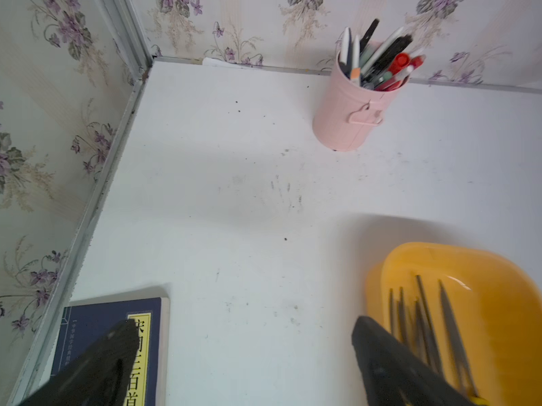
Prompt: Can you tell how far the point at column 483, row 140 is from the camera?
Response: Estimated at 0.450 m.

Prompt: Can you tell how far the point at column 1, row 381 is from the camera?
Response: Estimated at 0.235 m.

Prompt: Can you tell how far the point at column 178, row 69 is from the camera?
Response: Estimated at 0.444 m.

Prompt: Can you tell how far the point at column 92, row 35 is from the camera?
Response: Estimated at 0.343 m.

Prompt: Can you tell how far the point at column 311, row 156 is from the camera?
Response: Estimated at 0.395 m.

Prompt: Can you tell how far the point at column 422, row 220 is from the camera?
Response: Estimated at 0.373 m.

